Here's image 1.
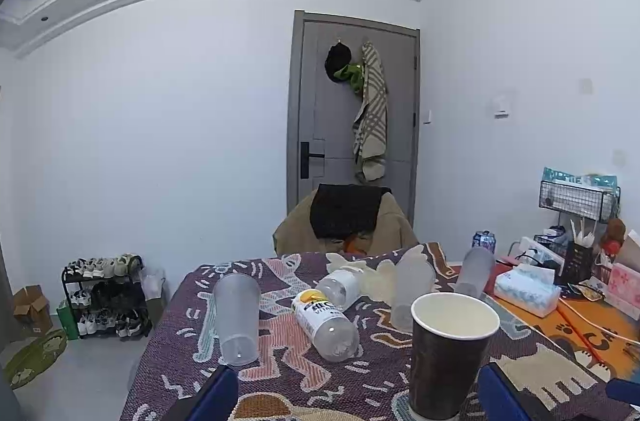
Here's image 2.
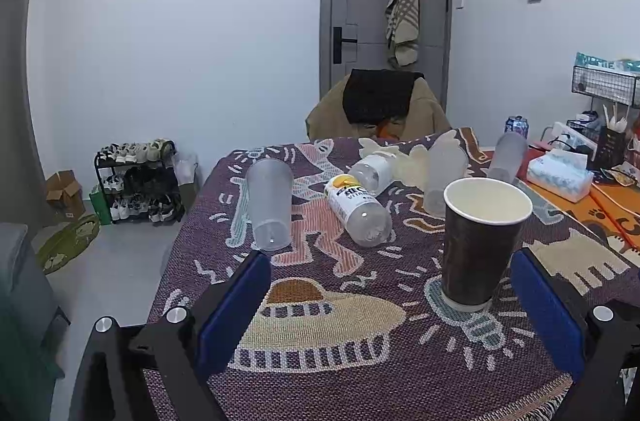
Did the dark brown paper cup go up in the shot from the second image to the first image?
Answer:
no
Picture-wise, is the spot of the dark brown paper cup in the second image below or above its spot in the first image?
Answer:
above
